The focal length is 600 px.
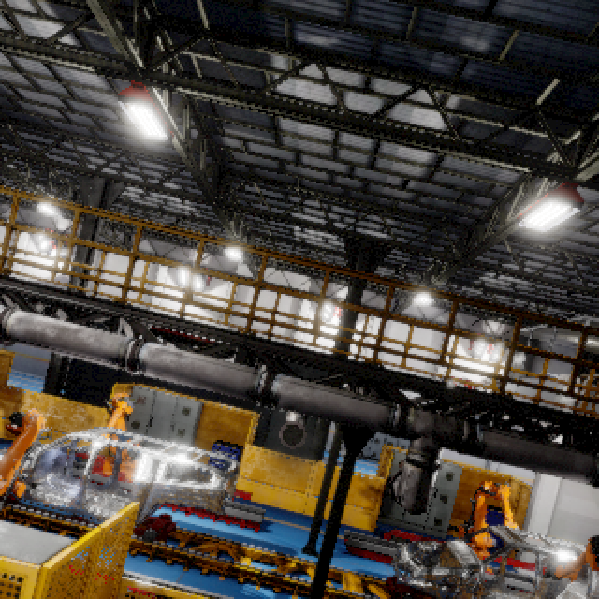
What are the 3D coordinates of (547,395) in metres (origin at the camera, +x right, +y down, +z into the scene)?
(7.35, 2.94, 17.62)

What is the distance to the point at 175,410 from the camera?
17783 millimetres

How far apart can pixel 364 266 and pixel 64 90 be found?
9.04 metres

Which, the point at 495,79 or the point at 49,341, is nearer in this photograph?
the point at 49,341

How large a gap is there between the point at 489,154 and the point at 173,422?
1176 centimetres

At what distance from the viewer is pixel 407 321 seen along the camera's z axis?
9.20m

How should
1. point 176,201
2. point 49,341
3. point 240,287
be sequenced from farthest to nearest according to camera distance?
point 240,287
point 176,201
point 49,341

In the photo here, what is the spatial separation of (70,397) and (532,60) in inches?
783

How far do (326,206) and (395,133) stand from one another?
367 inches

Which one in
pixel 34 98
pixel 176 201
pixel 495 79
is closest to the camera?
pixel 495 79

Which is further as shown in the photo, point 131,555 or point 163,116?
point 163,116

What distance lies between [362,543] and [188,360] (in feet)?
23.3

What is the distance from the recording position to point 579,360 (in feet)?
29.7

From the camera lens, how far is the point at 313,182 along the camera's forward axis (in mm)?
17780

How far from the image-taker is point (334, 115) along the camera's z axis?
10638 millimetres

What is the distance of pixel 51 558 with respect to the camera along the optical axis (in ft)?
12.2

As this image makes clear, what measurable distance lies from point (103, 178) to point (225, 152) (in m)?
3.99

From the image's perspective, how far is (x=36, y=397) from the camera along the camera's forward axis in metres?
16.6

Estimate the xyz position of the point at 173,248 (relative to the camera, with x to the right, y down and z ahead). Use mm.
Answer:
(-7029, -2644, 33812)

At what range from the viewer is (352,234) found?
59.5 ft

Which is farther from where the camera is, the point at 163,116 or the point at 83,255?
the point at 83,255

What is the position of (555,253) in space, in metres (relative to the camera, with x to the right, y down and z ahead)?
(7.79, -1.28, 18.73)

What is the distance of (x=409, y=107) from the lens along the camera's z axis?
12.0m
